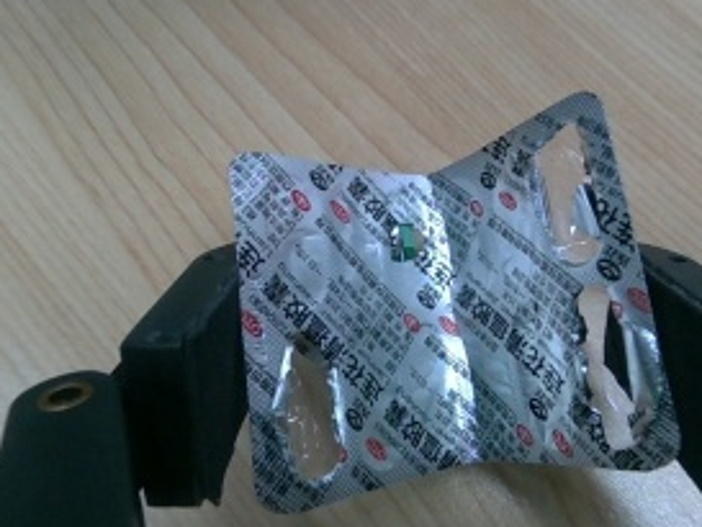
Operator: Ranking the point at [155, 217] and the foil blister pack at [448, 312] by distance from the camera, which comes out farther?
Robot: It would be the point at [155, 217].
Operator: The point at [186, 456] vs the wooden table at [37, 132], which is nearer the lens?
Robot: Pretty sure it's the point at [186, 456].
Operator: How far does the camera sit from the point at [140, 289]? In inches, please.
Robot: It's roughly 5.3 inches from the lens.
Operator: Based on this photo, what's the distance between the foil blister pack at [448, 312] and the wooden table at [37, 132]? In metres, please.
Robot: 0.128 metres
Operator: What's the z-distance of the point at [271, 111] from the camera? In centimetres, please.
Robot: The depth is 14.8 centimetres.
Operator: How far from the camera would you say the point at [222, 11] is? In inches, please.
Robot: It's 6.4 inches away.
